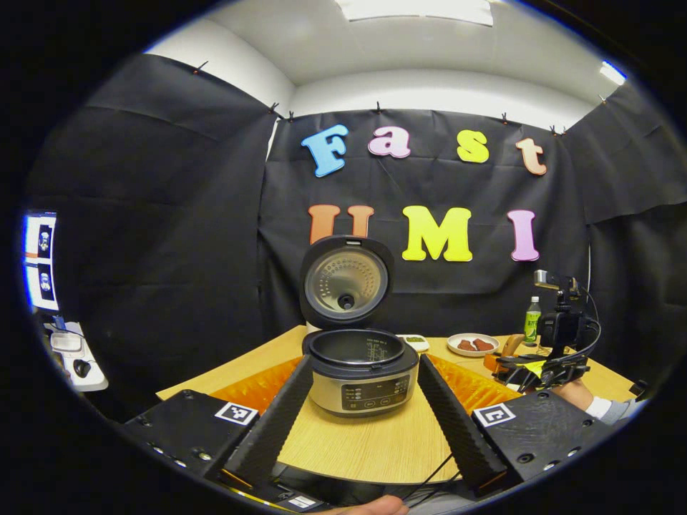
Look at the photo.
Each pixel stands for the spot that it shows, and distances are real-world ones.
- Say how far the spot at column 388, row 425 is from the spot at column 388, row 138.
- 125.3 centimeters
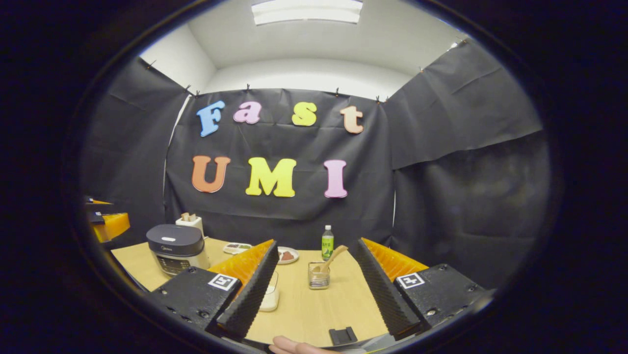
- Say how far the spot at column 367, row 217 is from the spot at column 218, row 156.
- 118.9 centimeters
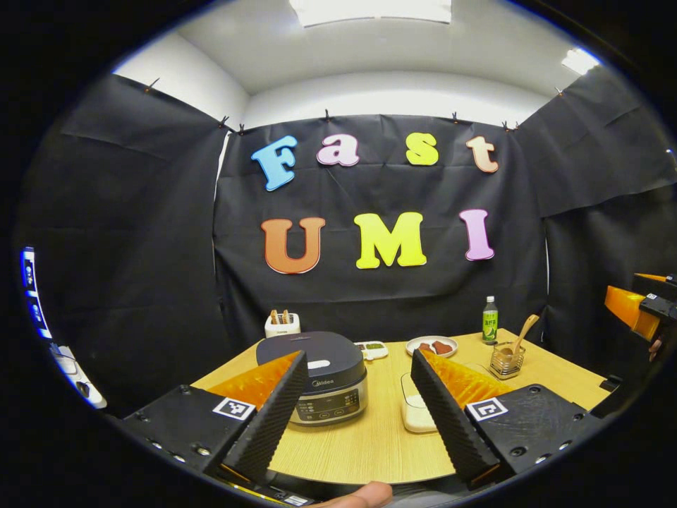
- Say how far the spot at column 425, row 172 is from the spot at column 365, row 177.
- 30.1 centimeters
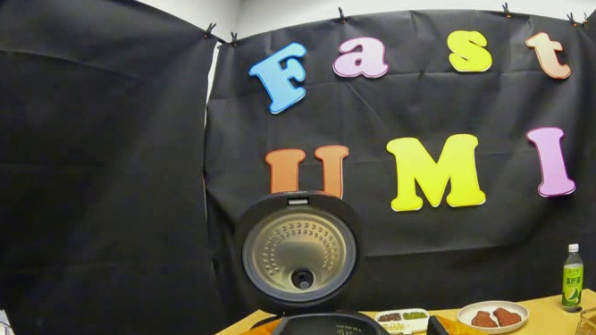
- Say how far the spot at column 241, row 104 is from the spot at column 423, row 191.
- 78.8 centimeters
